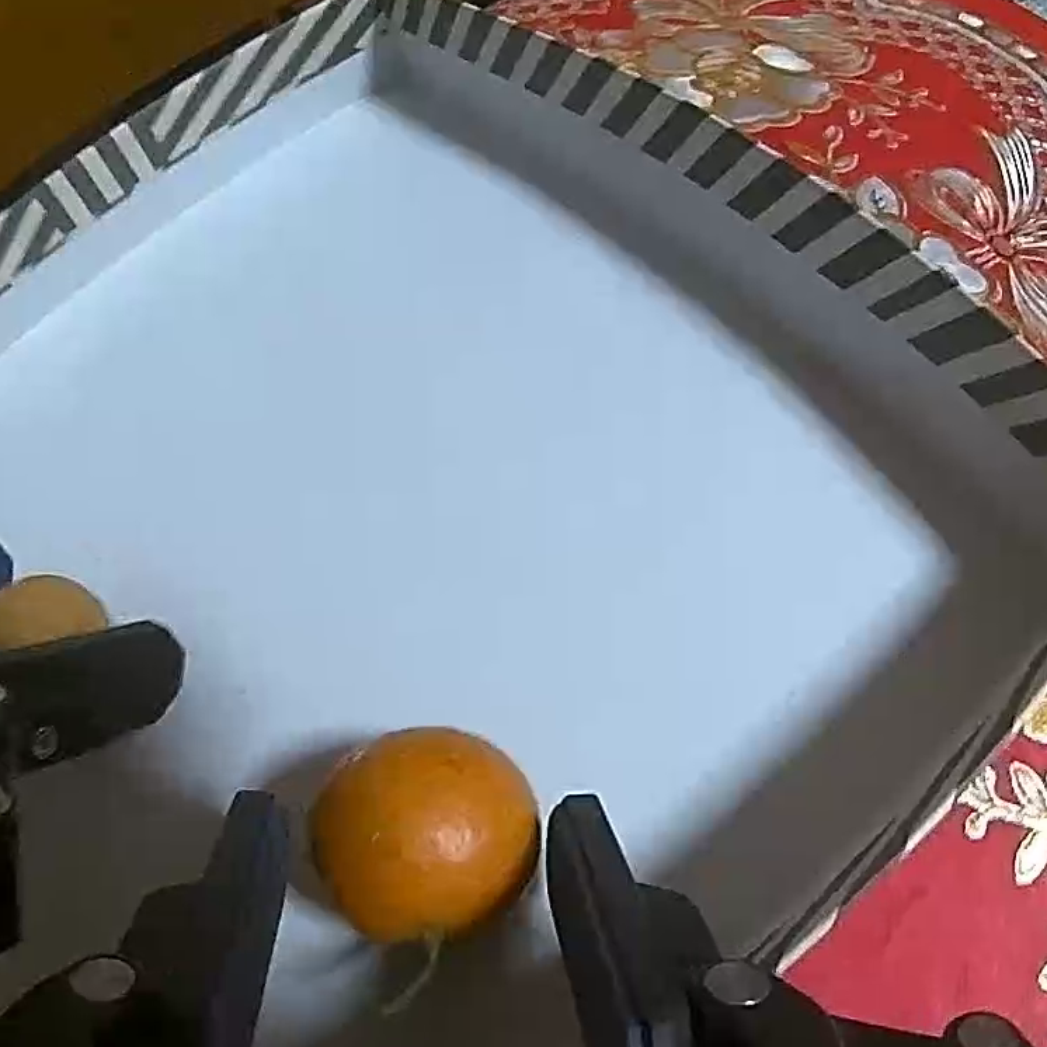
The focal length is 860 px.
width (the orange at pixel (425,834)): 30 millimeters
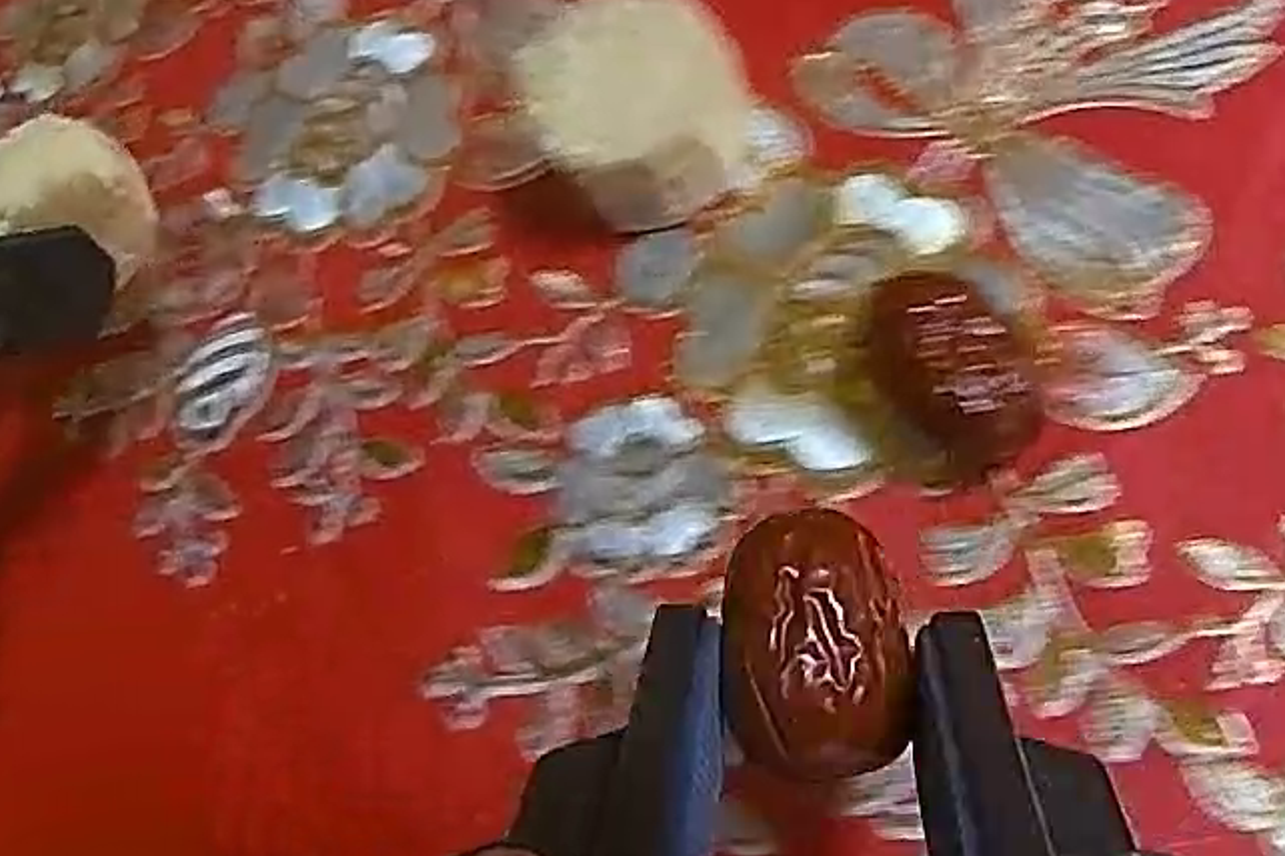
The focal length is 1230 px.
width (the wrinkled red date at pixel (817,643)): 18 millimeters
